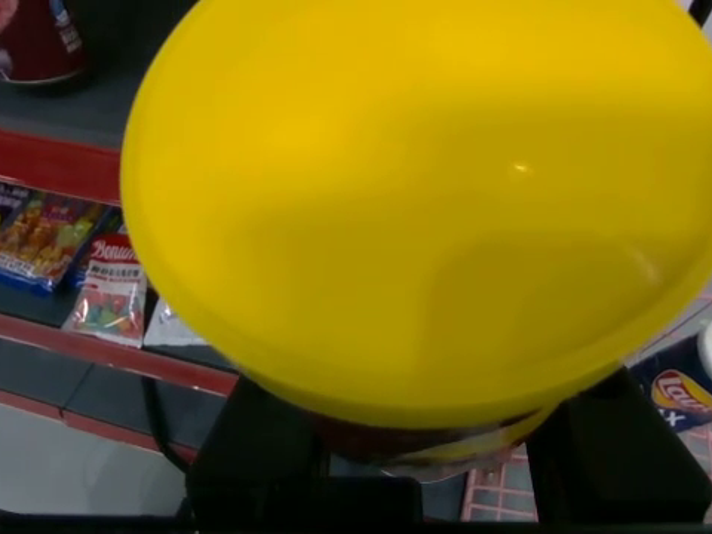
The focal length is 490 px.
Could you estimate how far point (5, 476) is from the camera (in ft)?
3.672

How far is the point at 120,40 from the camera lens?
39.0 centimetres

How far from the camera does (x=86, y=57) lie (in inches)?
14.03

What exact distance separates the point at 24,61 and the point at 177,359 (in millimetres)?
465

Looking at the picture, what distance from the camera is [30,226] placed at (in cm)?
81.5

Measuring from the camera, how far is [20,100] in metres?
0.364

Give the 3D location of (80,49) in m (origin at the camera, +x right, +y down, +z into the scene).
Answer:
(-0.193, -0.153, 0.350)

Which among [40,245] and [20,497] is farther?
[20,497]

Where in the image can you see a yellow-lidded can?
(435,193)

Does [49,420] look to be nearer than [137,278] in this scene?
No

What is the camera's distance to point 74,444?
3.717ft

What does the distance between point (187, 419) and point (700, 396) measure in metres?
0.974

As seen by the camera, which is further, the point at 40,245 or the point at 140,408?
the point at 140,408

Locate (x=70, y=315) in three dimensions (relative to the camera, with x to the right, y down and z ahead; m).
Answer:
(-0.427, 0.073, 0.747)

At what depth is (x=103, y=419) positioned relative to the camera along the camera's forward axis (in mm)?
1076

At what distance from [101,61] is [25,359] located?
1.034 meters

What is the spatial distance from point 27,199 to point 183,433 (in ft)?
1.793

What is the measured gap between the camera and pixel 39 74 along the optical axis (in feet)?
1.102
